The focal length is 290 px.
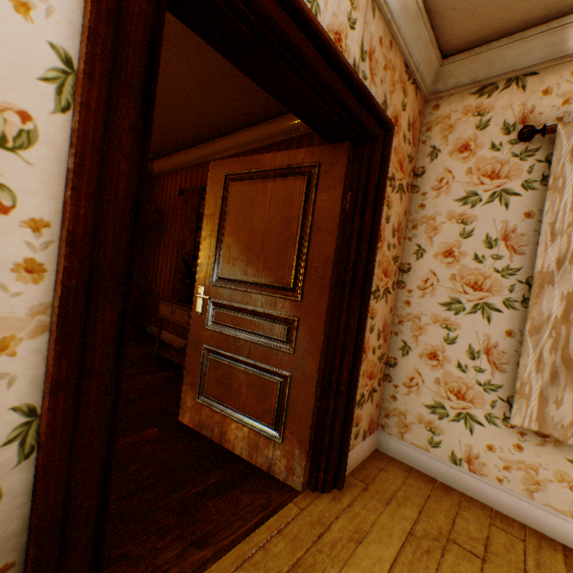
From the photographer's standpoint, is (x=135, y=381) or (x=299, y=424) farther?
(x=135, y=381)

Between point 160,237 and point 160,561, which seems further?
point 160,237

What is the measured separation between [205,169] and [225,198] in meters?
2.51

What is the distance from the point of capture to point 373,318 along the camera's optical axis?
214cm

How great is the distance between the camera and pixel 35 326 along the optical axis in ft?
2.19

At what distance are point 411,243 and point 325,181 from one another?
3.32ft

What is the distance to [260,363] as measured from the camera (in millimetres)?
2078

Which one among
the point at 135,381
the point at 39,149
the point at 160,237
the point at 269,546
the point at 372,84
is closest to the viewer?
the point at 39,149

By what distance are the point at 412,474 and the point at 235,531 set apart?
1.41 meters

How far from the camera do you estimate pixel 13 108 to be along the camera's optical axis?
60cm

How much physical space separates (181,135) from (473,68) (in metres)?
3.61

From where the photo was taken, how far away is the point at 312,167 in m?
1.92

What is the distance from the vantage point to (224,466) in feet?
6.57

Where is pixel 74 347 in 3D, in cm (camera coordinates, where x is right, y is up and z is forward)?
(-50, -15, 68)

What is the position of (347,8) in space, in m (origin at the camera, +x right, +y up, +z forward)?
(0.31, 1.39, 1.43)

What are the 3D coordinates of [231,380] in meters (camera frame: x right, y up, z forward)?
(-0.42, -0.73, 2.21)

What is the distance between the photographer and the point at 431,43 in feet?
6.66

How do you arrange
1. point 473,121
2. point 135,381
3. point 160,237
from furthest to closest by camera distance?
point 160,237, point 135,381, point 473,121

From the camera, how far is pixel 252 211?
2.16 metres

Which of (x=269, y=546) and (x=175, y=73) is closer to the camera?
(x=269, y=546)

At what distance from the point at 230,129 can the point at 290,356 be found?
3.24 metres

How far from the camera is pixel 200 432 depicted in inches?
93.1

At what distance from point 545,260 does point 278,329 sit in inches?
68.3
